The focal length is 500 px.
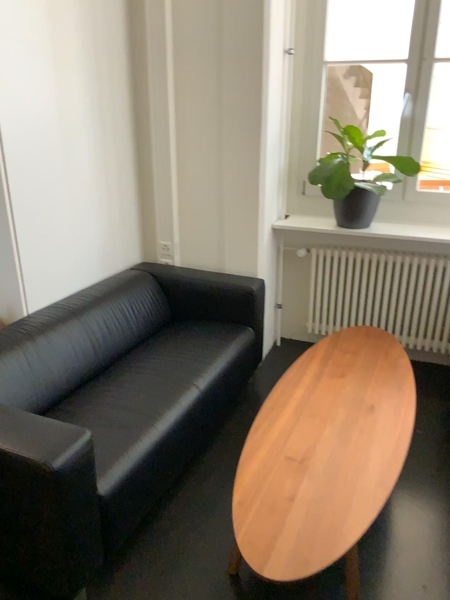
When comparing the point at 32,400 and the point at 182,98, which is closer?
the point at 32,400

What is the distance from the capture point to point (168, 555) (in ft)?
6.07

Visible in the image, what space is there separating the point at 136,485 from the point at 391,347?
1470 millimetres

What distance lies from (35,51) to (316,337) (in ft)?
7.82

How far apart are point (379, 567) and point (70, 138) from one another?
2345 millimetres

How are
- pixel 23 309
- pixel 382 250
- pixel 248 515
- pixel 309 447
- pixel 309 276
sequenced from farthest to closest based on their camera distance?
1. pixel 309 276
2. pixel 382 250
3. pixel 23 309
4. pixel 309 447
5. pixel 248 515

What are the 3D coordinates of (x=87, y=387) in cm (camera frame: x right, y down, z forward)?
(-62, 42, 223)

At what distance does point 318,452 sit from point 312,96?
7.52 ft

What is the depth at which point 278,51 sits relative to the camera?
111 inches

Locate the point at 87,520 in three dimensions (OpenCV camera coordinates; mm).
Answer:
(-431, 712, 1561)

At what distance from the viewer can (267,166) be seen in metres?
2.87

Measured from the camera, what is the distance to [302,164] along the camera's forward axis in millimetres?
3299

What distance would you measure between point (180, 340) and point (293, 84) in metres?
1.74

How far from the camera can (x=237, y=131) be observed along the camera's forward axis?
2787 millimetres

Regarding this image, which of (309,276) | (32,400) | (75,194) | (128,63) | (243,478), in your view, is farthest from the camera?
(309,276)

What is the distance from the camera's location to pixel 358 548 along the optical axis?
6.09 feet

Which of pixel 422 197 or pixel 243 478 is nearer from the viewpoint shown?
pixel 243 478

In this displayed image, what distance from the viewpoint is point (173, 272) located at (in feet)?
9.68

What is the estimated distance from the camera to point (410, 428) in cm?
201

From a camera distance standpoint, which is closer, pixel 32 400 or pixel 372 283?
pixel 32 400

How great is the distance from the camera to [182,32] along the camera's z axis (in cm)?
272

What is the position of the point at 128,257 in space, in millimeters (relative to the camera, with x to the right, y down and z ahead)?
(-608, -228, 3178)

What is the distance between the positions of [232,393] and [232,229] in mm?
969
